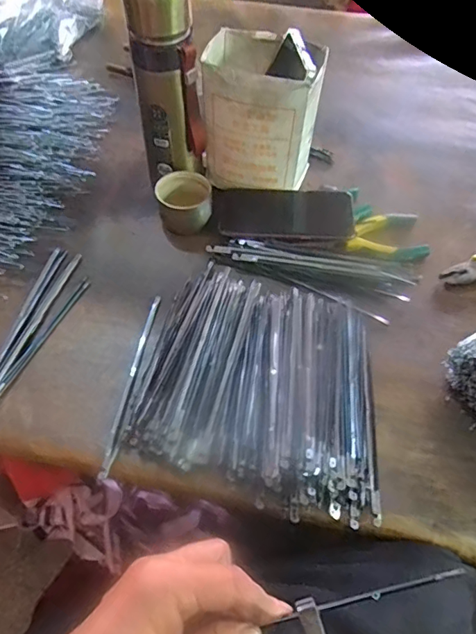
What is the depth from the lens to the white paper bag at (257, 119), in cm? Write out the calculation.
Edges: (264, 30), (264, 189)
Actual span parallel to the image plane: about 18.5 cm
Span in pixels = 189 - 30 = 159 px
Focal length: about 480 px
Depth = focal length * actual span / span in pixels = 480 * 18.5 / 159 = 55.8 cm
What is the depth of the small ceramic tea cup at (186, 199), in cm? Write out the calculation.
Edges: (183, 171), (183, 235)
Actual span parallel to the image plane: about 7.5 cm
Span in pixels = 235 - 171 = 64 px
Depth = focal length * actual span / span in pixels = 480 * 7.5 / 64 = 56.2 cm
